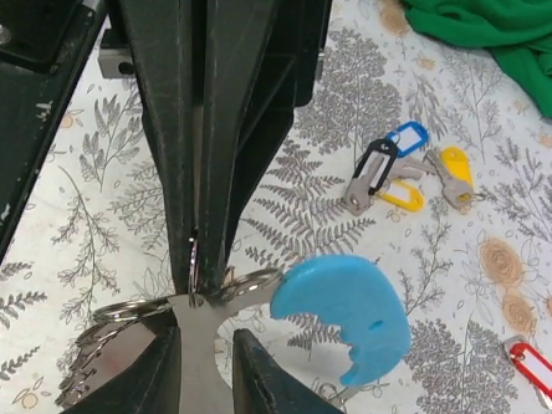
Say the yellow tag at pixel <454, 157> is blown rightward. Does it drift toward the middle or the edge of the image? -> the edge
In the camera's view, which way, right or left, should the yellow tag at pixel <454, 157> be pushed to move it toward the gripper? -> left
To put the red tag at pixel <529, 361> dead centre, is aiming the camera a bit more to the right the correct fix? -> yes
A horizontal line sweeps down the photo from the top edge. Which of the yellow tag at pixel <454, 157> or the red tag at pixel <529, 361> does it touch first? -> the yellow tag
